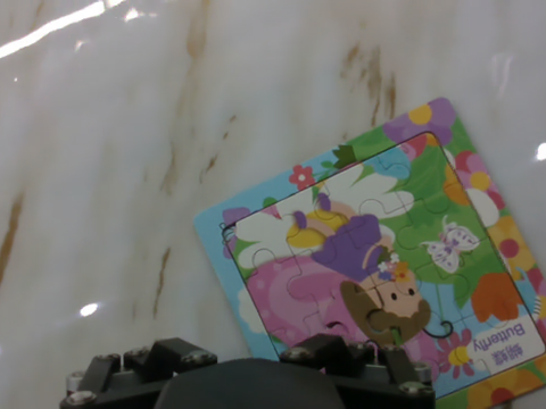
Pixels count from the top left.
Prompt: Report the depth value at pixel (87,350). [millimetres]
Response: 286 millimetres

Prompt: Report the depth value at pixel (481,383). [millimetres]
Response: 257 millimetres

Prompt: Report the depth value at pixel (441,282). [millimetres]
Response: 260 millimetres

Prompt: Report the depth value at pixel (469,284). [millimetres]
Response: 258 millimetres

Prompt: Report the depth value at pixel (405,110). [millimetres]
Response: 271 millimetres

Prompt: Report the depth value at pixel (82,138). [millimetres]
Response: 291 millimetres

